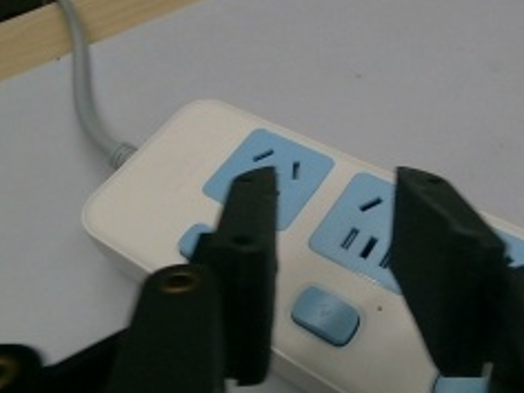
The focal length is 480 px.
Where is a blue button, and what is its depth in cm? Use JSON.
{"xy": [327, 314], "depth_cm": 13.2}
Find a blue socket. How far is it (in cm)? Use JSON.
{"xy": [365, 232], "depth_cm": 14.7}
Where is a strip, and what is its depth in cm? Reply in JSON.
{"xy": [152, 198], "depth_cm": 16.2}
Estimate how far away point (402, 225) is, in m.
0.100
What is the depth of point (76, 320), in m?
0.170
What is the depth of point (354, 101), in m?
0.221
